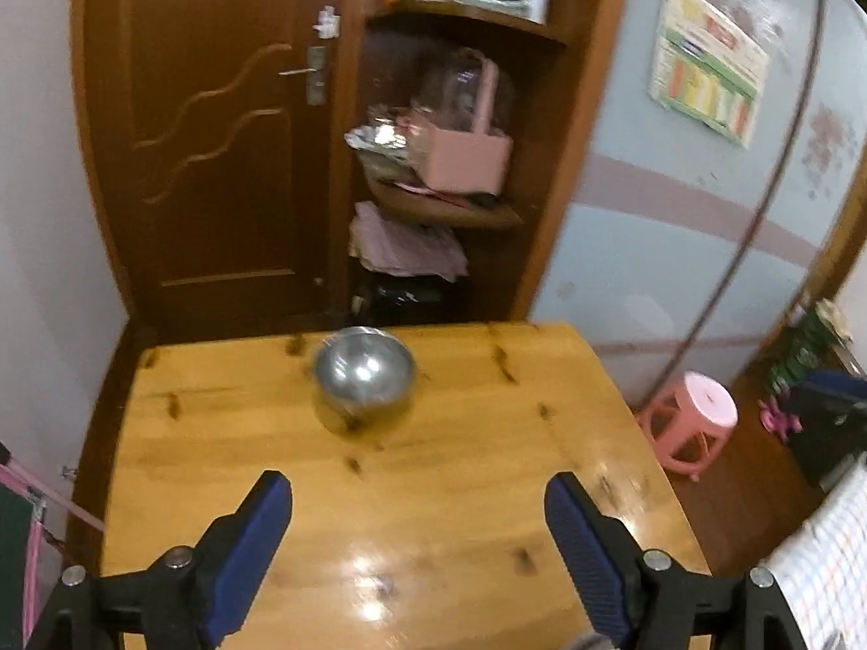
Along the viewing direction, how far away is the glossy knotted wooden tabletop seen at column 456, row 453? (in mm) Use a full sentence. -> From where the picture was taken, the glossy knotted wooden tabletop seen at column 456, row 453 is about 437mm away.
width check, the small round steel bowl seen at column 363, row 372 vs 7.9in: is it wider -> No
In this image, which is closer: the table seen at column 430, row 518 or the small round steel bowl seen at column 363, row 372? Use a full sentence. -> For the table seen at column 430, row 518 versus the small round steel bowl seen at column 363, row 372, closer to the camera is the table.
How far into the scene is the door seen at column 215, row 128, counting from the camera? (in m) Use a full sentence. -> The depth of the door seen at column 215, row 128 is 0.949m.
